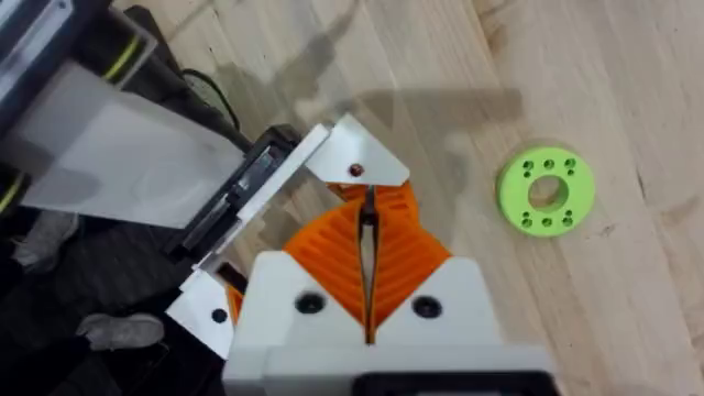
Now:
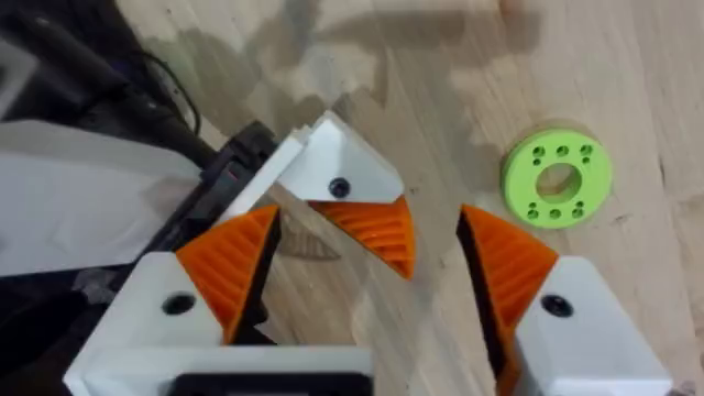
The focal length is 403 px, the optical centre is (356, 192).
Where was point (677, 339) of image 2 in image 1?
[674, 350]
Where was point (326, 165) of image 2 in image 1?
[345, 153]
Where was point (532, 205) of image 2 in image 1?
[526, 214]
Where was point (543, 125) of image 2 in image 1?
[531, 143]
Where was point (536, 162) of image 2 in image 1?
[526, 174]
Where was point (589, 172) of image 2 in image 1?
[574, 183]
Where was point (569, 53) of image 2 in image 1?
[549, 81]
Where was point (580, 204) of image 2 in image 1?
[569, 212]
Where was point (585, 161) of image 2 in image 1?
[570, 173]
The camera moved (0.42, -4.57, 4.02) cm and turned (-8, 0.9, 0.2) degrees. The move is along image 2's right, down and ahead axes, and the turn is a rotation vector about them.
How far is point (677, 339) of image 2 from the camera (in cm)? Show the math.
Match in image 1: (674, 350)
Lens distortion: small
Without the rotation = (674, 350) rotated by (8, -0.9, -0.2) degrees = (651, 286)
Shift in y = 286 − 339 = -53 px
Pixels from centre = 286 − 192 = 94 px
Depth = (focal length × move down − pixels from centre × move ahead) ÷ shift = (403 × (-4.57) − 94 × 4.02) ÷ (-53) = (-1841.71 − 377.88) ÷ (-53) = -2219.59 ÷ (-53) = 41.9 cm
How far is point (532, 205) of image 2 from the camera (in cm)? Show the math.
Match in image 1: (526, 214)
Lens distortion: small
Without the rotation = (526, 214) rotated by (8, -0.9, -0.2) degrees = (519, 157)
Shift in y = 157 − 205 = -48 px
Pixels from centre = 157 − 192 = -35 px
Depth = (focal length × move down − pixels from centre × move ahead) ÷ shift = (403 × (-4.57) − (-35) × 4.02) ÷ (-48) = (-1841.71 − (-140.7)) ÷ (-48) = -1701.01 ÷ (-48) = 35.4 cm
